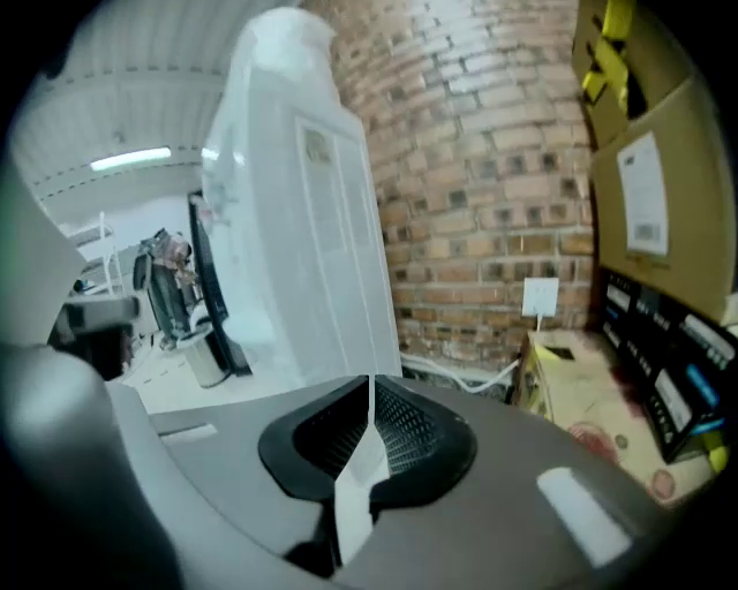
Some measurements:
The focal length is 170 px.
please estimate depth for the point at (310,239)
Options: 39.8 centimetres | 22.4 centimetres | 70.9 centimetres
22.4 centimetres

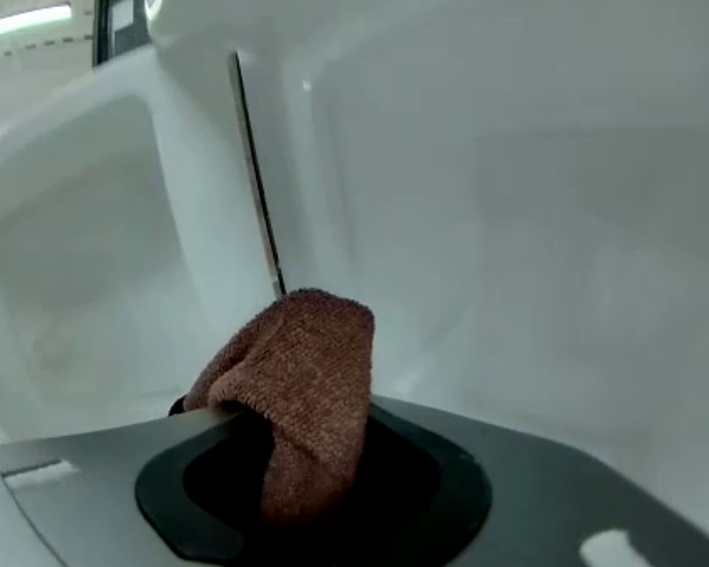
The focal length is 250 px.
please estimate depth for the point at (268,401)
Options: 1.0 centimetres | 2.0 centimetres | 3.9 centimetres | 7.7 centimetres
7.7 centimetres

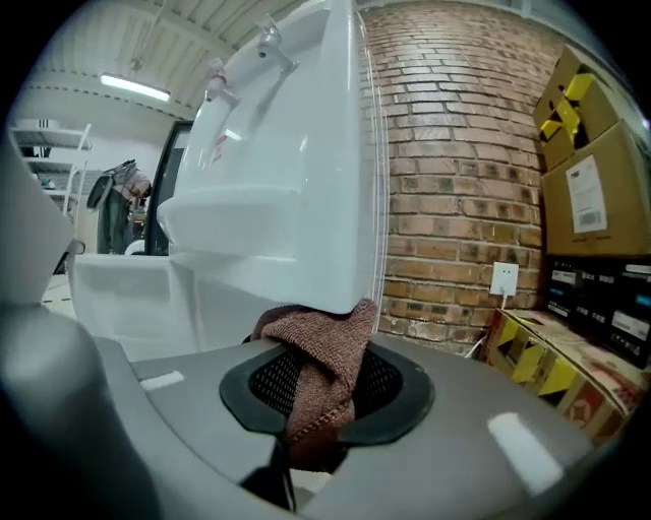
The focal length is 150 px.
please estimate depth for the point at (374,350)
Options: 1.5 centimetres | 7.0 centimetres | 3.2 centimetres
7.0 centimetres

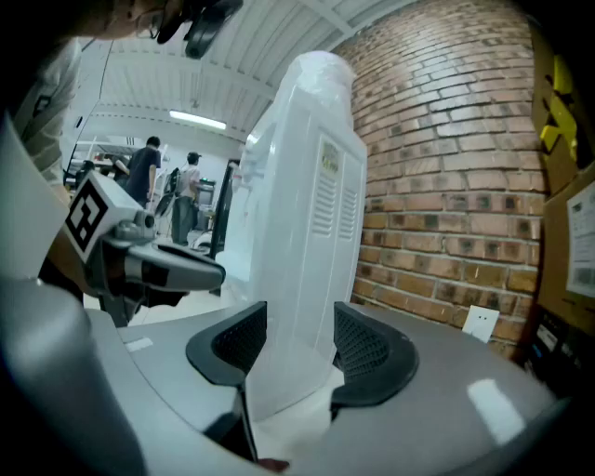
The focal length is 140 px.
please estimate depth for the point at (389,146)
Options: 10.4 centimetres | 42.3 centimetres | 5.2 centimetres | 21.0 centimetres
42.3 centimetres

